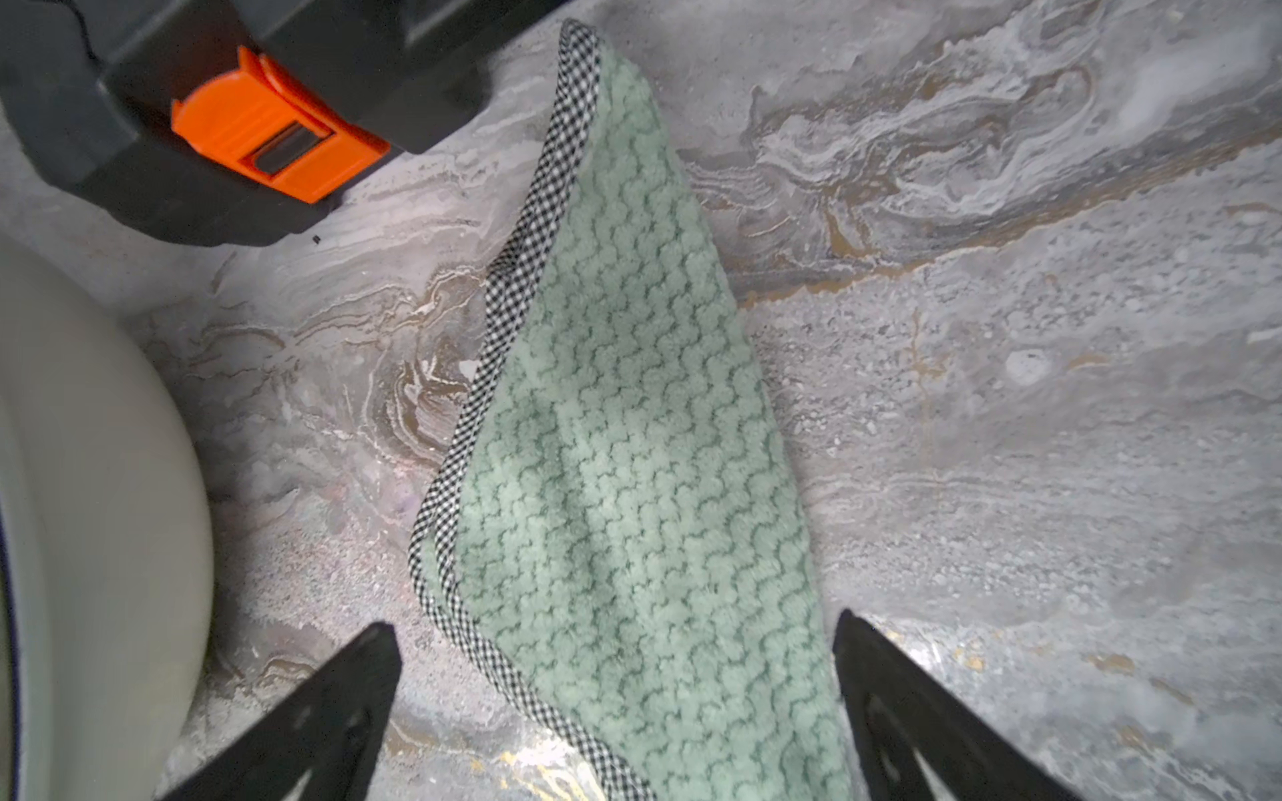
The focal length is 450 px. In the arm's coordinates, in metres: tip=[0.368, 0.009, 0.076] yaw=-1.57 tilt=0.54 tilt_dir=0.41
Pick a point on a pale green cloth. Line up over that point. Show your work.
Pale green cloth: at (625, 415)
Spot straight below the gripper: (661, 563)
Gap right in the picture: about -0.012 m
Gap up in the picture: about 0.045 m
Picture right, in the arm's axes = (cos(yaw), sin(yaw)) = (cos(-1.57), sin(-1.57)) = (0.001, -1.000)
Picture up, in the arm's axes = (-sin(yaw), cos(yaw)) = (1.000, 0.001)
Move = gap right * picture right + gap up * picture up = -0.012 * (0.001, -1.000) + 0.045 * (1.000, 0.001) = (0.045, 0.012) m
New position = tip + move = (0.368, 0.009) + (0.045, 0.012) = (0.413, 0.021) m
Length of the move = sqrt(0.045^2 + 0.012^2) = 0.047 m
Lined up already (within 0.02 m)? 0.047 >= 0.02, so no
